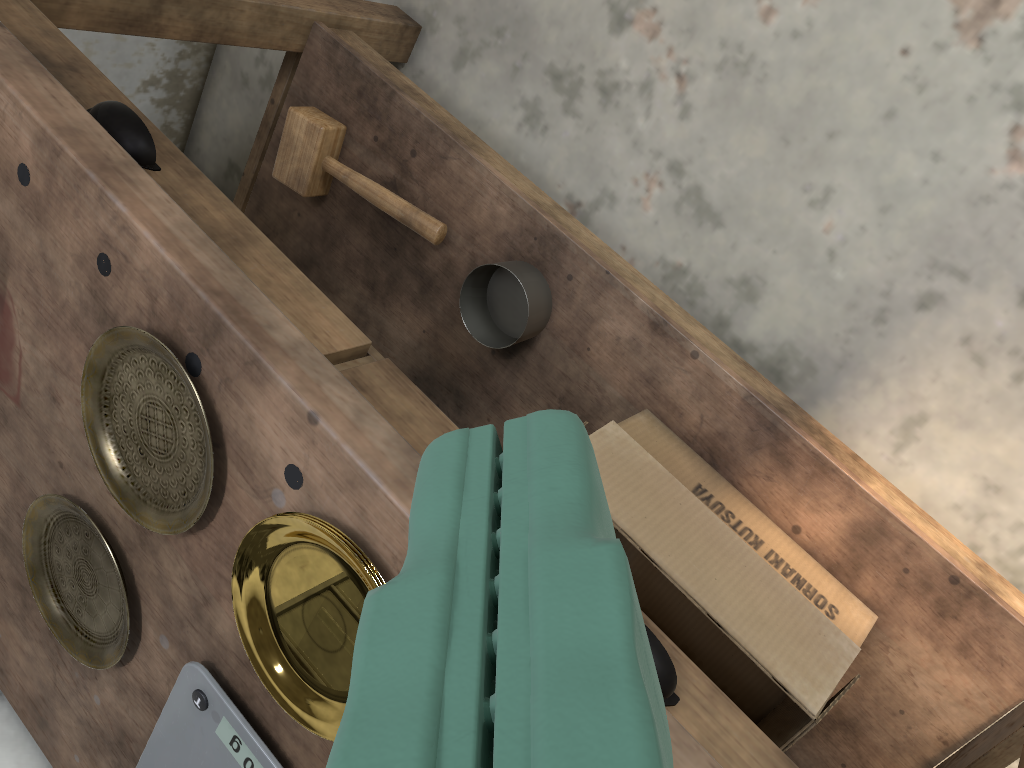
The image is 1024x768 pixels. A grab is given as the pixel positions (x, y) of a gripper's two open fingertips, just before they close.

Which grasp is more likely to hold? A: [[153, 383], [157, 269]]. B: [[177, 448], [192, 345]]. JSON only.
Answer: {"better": "B", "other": "slips"}

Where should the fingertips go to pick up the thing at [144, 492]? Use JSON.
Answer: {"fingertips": [[164, 436], [171, 329]]}

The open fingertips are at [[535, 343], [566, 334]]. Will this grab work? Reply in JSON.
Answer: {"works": false, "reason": "finger_hits_object"}

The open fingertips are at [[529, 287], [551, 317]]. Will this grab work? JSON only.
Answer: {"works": false, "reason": "slips"}

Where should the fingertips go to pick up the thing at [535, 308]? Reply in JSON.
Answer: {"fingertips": [[525, 307], [556, 297]]}

